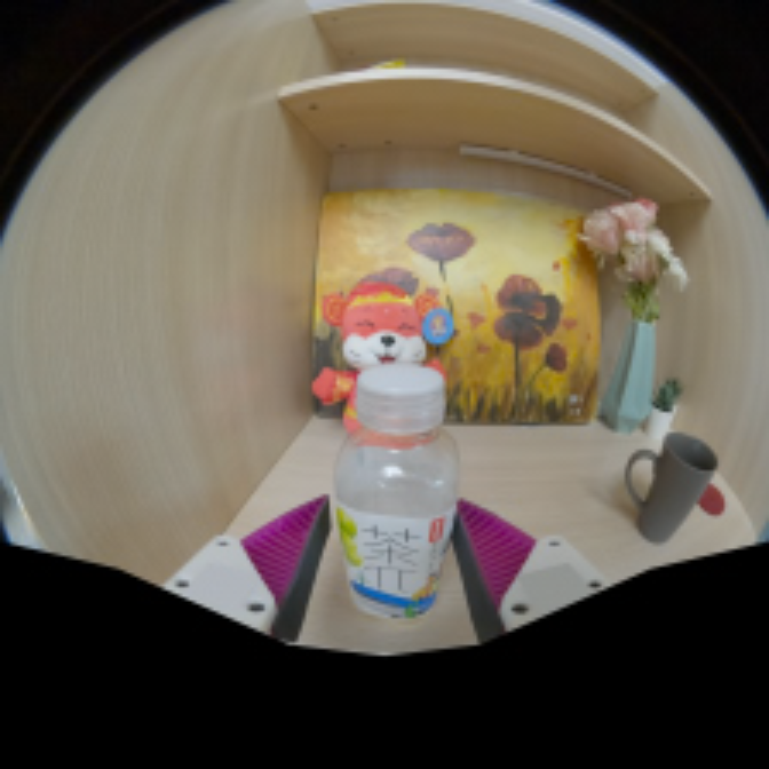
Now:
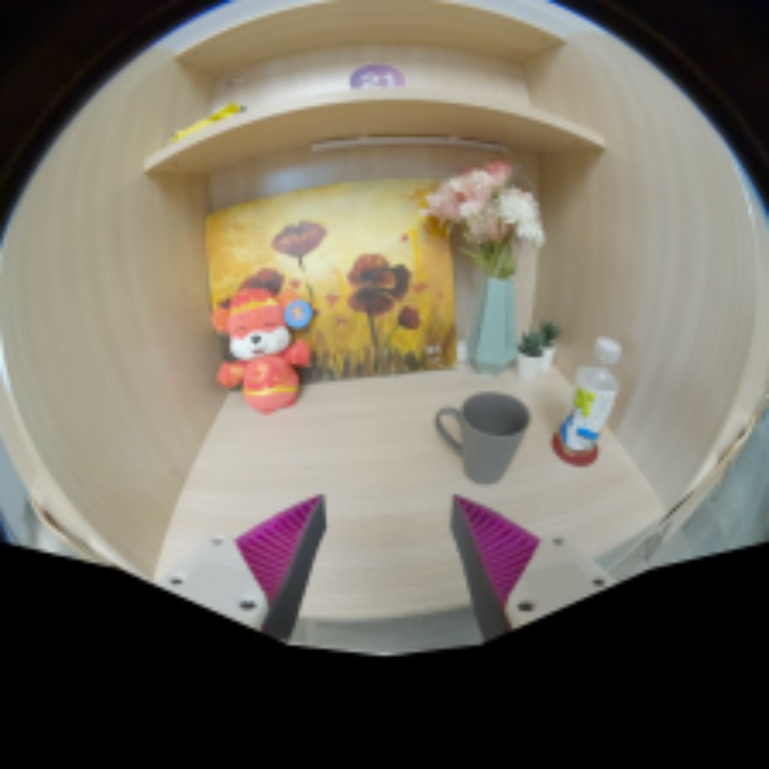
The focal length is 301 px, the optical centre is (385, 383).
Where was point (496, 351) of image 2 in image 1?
[638, 404]
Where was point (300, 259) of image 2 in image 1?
[441, 264]
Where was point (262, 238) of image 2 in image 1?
[396, 232]
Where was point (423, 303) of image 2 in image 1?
[572, 343]
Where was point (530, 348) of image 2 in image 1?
[664, 402]
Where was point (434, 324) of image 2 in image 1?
[580, 369]
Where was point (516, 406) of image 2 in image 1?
[696, 448]
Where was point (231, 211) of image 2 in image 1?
[359, 195]
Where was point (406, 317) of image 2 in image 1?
[554, 356]
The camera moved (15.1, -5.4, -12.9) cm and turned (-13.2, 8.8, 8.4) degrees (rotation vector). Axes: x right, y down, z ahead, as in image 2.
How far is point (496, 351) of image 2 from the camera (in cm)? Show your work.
Same point in image 1: (638, 404)
Lens distortion: too large to triangulate
Depth by eye ~ 55.3 cm
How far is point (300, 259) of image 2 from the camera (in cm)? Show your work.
Same point in image 1: (441, 264)
Lens distortion: too large to triangulate
Depth by eye ~ 52.6 cm
